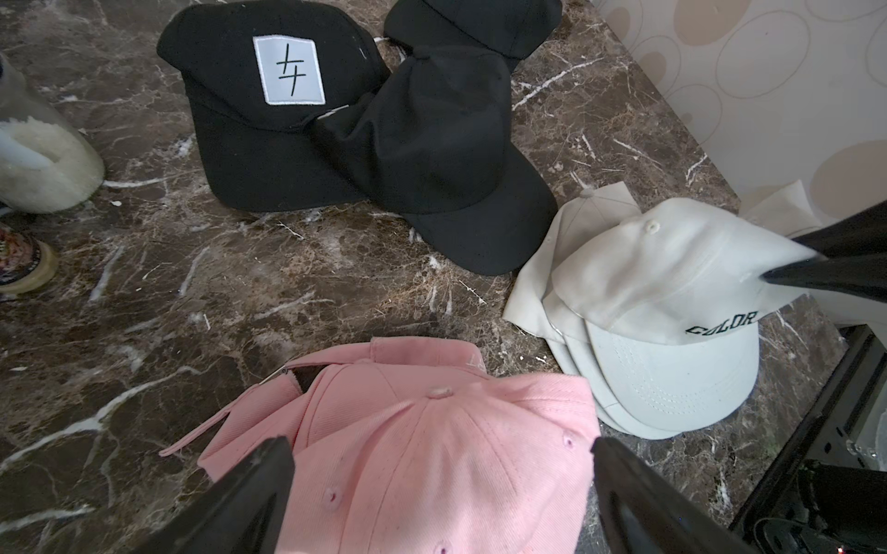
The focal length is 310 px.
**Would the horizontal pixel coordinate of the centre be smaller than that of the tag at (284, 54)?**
No.

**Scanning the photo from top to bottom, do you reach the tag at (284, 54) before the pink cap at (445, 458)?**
Yes.

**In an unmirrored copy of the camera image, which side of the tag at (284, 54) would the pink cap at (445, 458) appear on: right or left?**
Right.

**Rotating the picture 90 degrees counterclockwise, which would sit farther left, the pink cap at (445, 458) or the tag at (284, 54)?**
The tag.

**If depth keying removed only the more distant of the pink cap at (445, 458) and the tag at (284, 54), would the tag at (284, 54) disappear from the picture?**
Yes.

